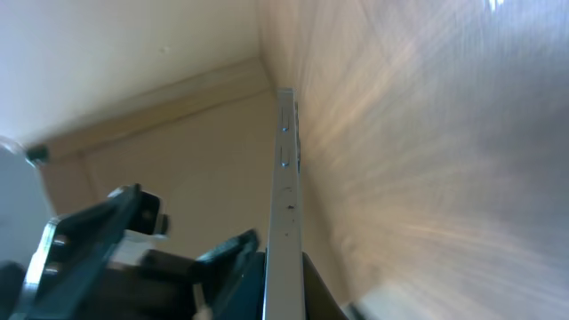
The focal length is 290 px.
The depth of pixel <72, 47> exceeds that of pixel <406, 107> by 35.0 cm.
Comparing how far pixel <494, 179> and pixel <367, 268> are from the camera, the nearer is pixel <494, 179>.
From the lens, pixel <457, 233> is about 24.0 cm away.
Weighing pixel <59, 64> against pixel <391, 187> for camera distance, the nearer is pixel <391, 187>.
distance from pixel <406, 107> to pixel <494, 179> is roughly 9.2 cm
